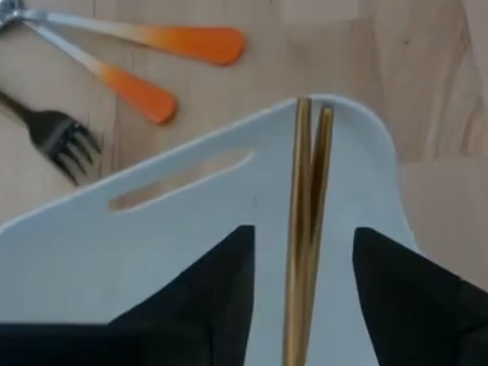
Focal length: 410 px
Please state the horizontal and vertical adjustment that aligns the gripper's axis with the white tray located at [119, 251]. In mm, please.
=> left 89mm, down 50mm
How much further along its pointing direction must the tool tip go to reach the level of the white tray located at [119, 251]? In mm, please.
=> 86mm
